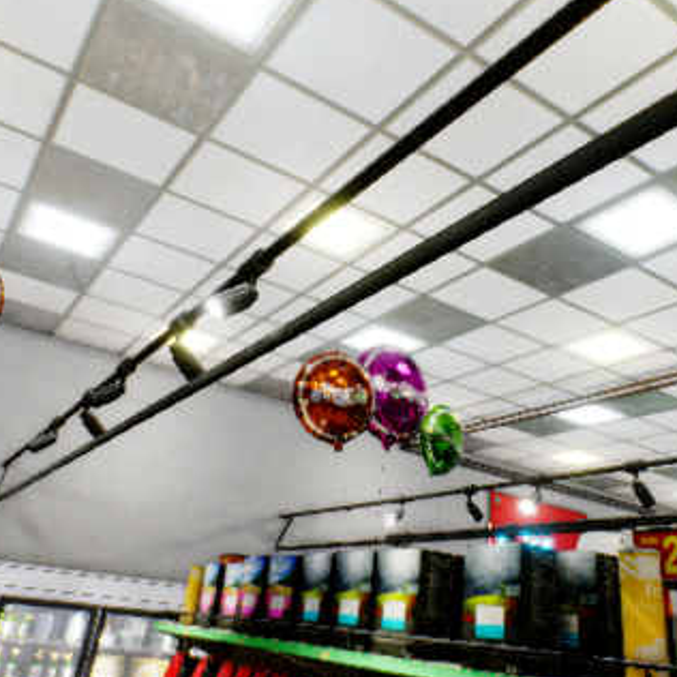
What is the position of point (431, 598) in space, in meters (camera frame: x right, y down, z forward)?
(0.45, 1.21, 3.32)

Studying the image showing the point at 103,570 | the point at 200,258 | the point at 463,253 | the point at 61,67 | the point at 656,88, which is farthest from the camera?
the point at 103,570

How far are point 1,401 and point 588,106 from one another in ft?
24.9

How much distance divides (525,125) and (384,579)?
9.30 ft

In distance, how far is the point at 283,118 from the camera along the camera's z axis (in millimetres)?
4510

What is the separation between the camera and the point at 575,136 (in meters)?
4.27

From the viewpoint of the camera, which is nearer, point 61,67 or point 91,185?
point 61,67

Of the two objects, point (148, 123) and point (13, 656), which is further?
point (13, 656)

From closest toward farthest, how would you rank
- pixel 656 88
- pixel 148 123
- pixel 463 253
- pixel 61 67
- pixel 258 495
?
pixel 656 88 < pixel 61 67 < pixel 148 123 < pixel 463 253 < pixel 258 495

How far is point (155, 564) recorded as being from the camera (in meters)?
9.14

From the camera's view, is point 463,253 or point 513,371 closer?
point 463,253

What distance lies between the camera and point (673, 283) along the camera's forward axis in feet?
19.3

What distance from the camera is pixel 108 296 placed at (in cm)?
771

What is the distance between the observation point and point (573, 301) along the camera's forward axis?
6.42m

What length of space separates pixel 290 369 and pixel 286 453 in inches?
69.7

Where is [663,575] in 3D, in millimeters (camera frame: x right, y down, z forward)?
(1288, 922, 2718)

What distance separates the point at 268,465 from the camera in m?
10.3

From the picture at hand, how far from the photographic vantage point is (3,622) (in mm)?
7607

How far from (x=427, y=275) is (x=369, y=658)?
12.2ft

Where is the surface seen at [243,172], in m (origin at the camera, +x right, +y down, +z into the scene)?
(-0.71, -1.27, 5.15)

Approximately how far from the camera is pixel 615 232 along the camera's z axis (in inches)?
206

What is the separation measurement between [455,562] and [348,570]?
25.3 inches

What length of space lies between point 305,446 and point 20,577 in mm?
4266
